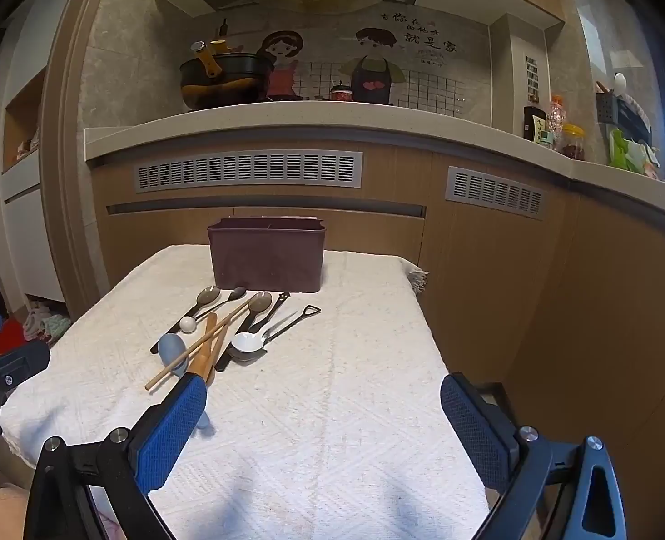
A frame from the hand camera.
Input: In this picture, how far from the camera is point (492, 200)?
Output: 0.577 meters
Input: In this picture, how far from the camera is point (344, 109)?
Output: 0.507 meters
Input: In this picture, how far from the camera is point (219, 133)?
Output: 0.553 meters
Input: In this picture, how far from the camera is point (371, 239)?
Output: 0.636 meters
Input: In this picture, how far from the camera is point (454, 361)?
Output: 0.764 meters
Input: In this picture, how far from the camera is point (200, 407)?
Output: 0.096 meters
